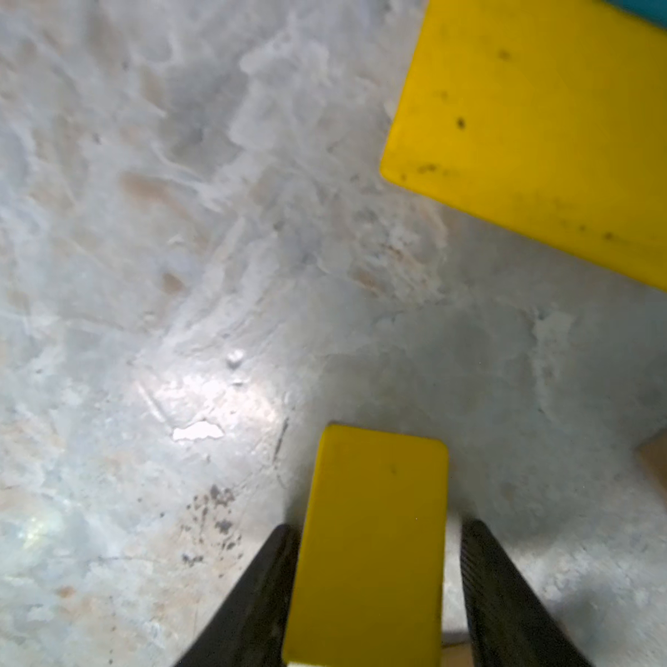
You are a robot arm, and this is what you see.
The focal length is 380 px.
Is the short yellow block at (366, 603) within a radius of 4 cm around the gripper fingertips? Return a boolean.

True

